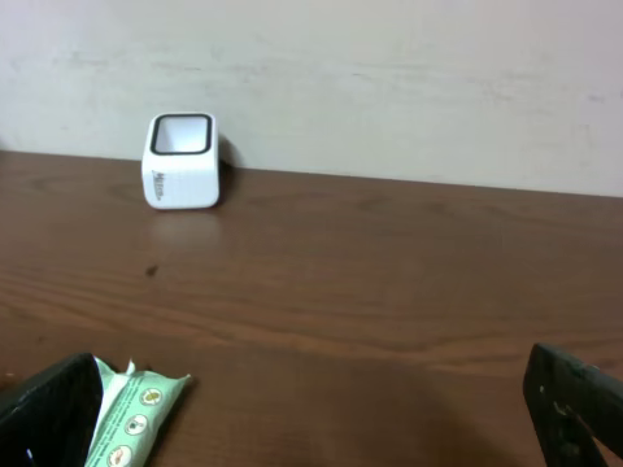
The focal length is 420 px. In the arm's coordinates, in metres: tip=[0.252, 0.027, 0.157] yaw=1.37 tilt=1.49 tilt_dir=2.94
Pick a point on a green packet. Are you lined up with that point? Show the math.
Green packet: pixel (140, 396)
Where the gripper would land if lowered straight down: below the picture
Gap right in the picture ≈ -0.098 m
Gap up in the picture ≈ 0.105 m
Picture right, in the arm's axes = (cos(yaw), sin(yaw)) = (cos(1.37), sin(1.37)) = (0.199, 0.980)
Picture up, in the arm's axes = (-sin(yaw), cos(yaw)) = (-0.980, 0.199)
Move = gap right · picture right + gap up · picture up = -0.098 · (0.199, 0.980) + 0.105 · (-0.980, 0.199) = (-0.122, -0.075) m
Target = tip + move = (0.252, 0.027) + (-0.122, -0.075) = (0.130, -0.048) m
Length of the move = √((-0.122)² + (-0.075)²) = 0.143 m
Lined up (within 0.02 m)? 0.143 ≥ 0.02, so no
